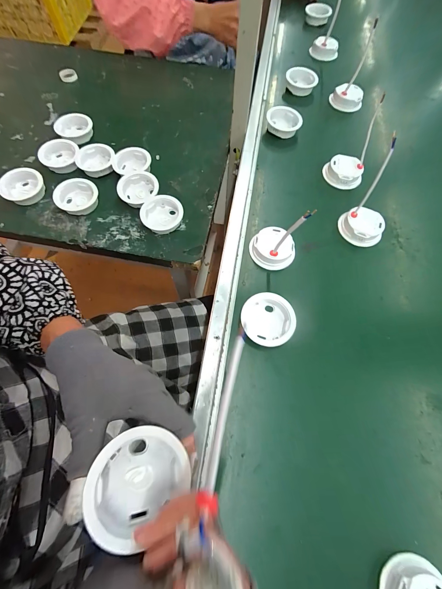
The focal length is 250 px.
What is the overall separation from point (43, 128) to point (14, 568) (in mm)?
745

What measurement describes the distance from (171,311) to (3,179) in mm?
394

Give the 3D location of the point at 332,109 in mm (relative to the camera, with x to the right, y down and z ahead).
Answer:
(269, -447, 600)

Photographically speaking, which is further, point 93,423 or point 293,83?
point 293,83

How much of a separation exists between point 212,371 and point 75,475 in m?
0.180

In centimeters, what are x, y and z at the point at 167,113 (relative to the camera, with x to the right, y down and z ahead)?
(-12.8, -43.2, 59.2)

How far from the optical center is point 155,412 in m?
0.204

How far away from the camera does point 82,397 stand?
19.9 cm

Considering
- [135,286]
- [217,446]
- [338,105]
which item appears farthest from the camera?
[135,286]

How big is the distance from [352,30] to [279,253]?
0.729 m

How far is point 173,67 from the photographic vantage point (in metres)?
0.684

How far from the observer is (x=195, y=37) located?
2.723 feet

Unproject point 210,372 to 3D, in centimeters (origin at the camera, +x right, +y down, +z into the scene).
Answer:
(-1.4, 10.2, 32.7)

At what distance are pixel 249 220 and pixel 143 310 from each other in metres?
0.290

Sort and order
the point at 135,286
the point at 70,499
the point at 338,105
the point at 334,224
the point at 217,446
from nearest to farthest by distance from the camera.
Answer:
the point at 70,499 → the point at 217,446 → the point at 334,224 → the point at 338,105 → the point at 135,286

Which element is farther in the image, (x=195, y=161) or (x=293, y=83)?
(x=293, y=83)

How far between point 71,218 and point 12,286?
0.234 m

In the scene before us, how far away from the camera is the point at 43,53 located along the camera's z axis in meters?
0.682

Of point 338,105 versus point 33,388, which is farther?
point 338,105

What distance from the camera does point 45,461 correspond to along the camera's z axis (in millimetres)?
277

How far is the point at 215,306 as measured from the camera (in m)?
0.359

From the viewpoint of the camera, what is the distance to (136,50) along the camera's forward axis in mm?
710

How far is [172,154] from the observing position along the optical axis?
0.535 meters
